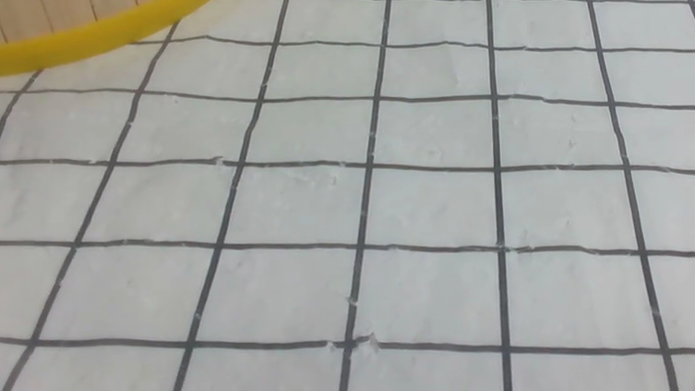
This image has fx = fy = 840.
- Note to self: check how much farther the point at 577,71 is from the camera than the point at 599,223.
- 0.065 m.
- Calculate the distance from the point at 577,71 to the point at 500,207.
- 0.093 m.
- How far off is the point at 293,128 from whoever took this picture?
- 0.344 m.
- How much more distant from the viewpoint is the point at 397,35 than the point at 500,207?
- 0.082 m.
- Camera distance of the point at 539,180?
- 0.314 m.
